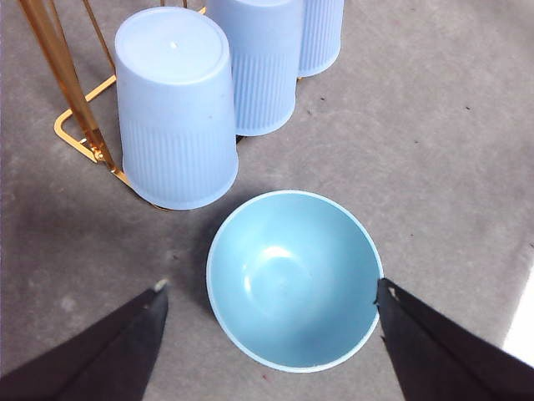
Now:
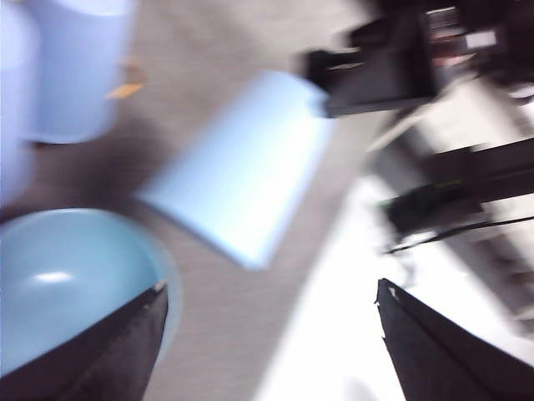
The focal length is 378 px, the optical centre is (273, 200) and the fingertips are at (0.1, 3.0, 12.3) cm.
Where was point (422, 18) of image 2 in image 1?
out of view
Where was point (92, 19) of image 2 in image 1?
[272, 11]
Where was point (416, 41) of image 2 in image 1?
out of view
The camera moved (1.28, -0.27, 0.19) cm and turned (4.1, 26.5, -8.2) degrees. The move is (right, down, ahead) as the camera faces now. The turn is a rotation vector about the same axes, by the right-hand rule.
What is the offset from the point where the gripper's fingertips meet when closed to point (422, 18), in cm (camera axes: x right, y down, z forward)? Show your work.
In image 1: out of view, so can't triangulate
Depth ≈ 22.9 cm
Right of the camera = (x − centre x) × depth / focal length = (422 − 273) × 22.9 / 378 = 9.0 cm
Down from the camera = (y − centre y) × depth / focal length = (18 − 200) × 22.9 / 378 = -11.0 cm
Offset = (right, down, depth) − fingertips = (9.0, -11.0, 22.9) − (0.1, 3.0, 12.3) = (8.9, -14.0, 10.6) cm
Is that point where the fingertips would close? no
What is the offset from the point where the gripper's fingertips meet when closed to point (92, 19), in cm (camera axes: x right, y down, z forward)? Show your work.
In image 1: (272, 11)
Lens distortion: small
With the camera's turn undone = (272, 11) rotated by (-4.1, -26.5, 8.2) degrees = (116, 16)
Parallax in x = 116 − 92 = 24 px
Pixels from centre = 116 − 273 = -157 px
Depth = (focal length × move right − pixels from centre × move ahead) / parallax = (378 × 1.28 − (-157) × 0.19) / 24 = (483.84 − (-29.83)) / 24 = 513.67 / 24 = 21.4 cm
Right of the camera = (x − centre x) × depth / focal length = (92 − 273) × 21.4 / 378 = -10.2 cm
Down from the camera = (y − centre y) × depth / focal length = (19 − 200) × 21.4 / 378 = -10.2 cm
Offset = (right, down, depth) − fingertips = (-10.2, -10.2, 21.4) − (0.1, 3.0, 12.3) = (-10.3, -13.2, 9.1) cm
Is that point where the fingertips would close? no
